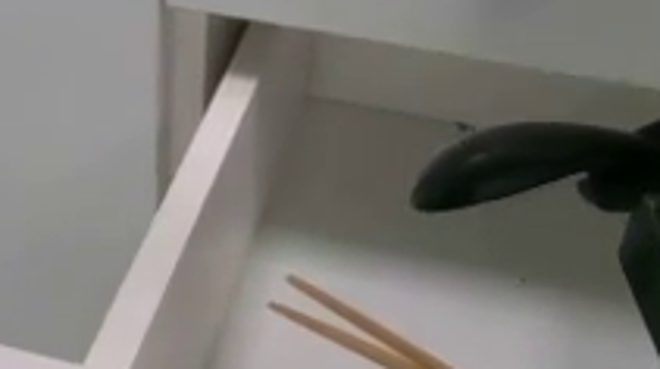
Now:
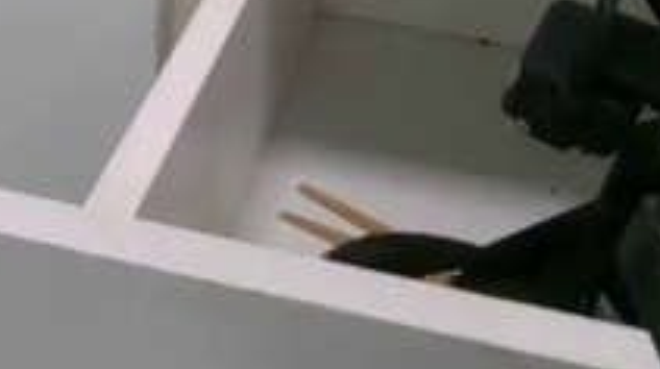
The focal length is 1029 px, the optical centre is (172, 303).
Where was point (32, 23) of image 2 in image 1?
[42, 132]
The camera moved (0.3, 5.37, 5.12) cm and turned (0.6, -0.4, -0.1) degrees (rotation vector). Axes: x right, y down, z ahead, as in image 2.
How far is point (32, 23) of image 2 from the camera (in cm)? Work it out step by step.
In image 1: (42, 132)
Lens distortion: small
Without the rotation = (42, 132) rotated by (-0.6, 0.4, 0.1) degrees = (50, 143)
Shift in y = 143 - 23 = 120 px
Pixels from centre = 143 - 303 = -160 px
Depth = (focal length * move down - pixels from centre * move ahead) / shift = (1029 * 5.37 - (-160) * 5.12) / 120 = (5525.73 - (-819.2)) / 120 = 6344.93 / 120 = 52.9 cm
